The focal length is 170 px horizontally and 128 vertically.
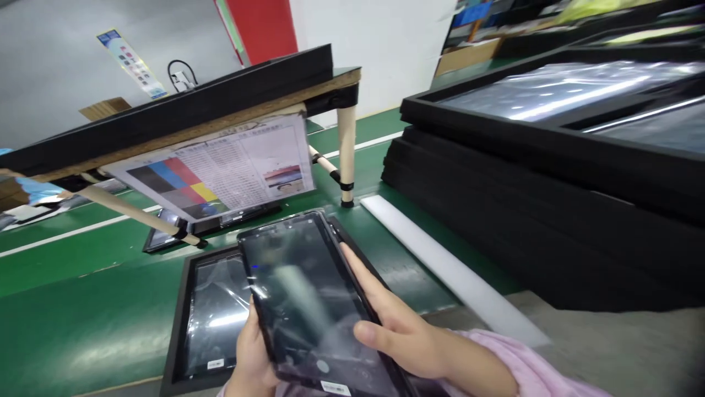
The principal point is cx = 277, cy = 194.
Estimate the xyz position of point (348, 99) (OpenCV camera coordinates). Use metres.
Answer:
(0.100, -0.177, 0.242)

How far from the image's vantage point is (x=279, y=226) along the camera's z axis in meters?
0.247

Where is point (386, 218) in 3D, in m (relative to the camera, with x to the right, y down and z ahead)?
(0.268, 0.080, 0.423)

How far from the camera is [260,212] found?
559 millimetres

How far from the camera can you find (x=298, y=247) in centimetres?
22.5

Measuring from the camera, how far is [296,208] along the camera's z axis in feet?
1.924

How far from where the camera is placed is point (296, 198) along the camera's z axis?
23.40 inches

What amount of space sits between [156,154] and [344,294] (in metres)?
0.340

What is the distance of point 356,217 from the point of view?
48.6 centimetres

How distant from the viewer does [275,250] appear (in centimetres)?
24.4

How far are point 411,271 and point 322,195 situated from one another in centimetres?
34.3

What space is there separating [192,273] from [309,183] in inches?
17.14

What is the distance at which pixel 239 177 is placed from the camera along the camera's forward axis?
0.323 m

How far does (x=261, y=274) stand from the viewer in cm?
25.1

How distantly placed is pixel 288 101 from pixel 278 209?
0.413 meters

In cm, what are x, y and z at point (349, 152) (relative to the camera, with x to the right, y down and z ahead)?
(13.8, -10.7, 32.8)
